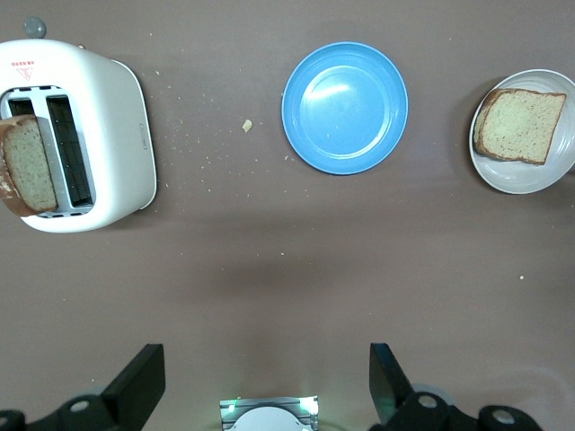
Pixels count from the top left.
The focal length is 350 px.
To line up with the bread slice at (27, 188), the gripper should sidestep left.
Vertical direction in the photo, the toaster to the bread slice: down.
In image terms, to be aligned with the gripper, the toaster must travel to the right.
